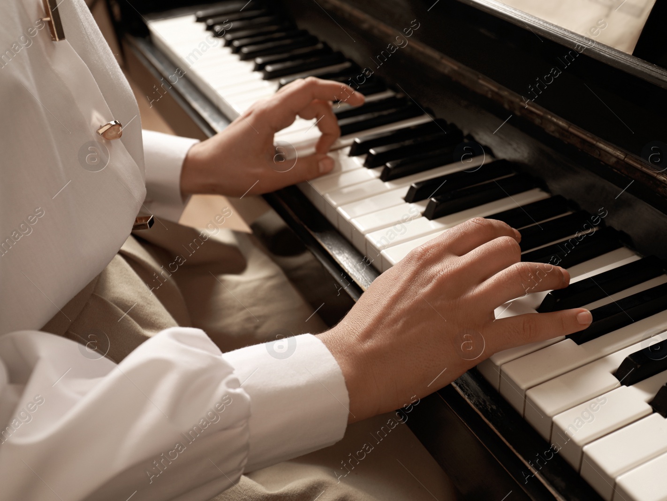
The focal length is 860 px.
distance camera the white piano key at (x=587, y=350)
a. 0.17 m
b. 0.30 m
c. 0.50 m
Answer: c
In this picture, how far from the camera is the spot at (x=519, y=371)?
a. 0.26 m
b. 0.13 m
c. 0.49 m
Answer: c
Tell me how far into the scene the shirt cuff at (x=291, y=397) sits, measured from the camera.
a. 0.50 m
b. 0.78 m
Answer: a
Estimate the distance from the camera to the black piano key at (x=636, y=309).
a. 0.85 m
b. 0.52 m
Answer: b
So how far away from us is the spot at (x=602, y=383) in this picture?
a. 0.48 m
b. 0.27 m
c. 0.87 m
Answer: a
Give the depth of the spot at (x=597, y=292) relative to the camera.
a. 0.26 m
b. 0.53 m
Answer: b
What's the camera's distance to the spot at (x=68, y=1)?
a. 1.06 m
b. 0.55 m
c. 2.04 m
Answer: b
